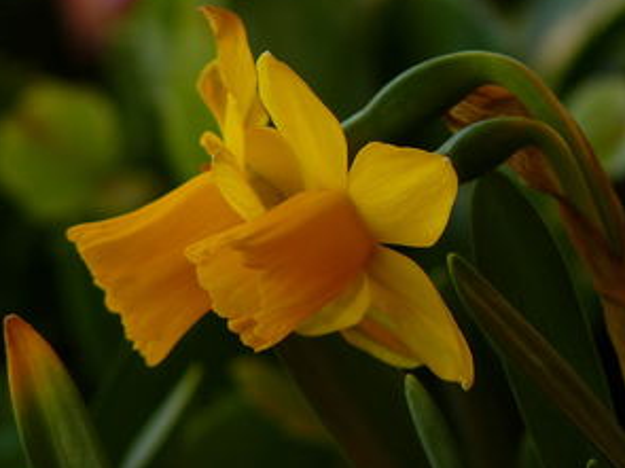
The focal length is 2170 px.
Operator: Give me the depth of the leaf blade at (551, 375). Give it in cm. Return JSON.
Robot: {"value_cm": 30.8}
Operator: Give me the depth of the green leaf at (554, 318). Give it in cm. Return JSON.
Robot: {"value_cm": 33.9}
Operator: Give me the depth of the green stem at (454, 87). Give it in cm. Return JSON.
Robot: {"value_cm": 30.3}
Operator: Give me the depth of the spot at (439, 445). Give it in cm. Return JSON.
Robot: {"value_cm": 31.3}
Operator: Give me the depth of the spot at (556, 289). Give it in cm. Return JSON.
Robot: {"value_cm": 33.7}
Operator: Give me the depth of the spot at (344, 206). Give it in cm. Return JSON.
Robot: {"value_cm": 30.0}
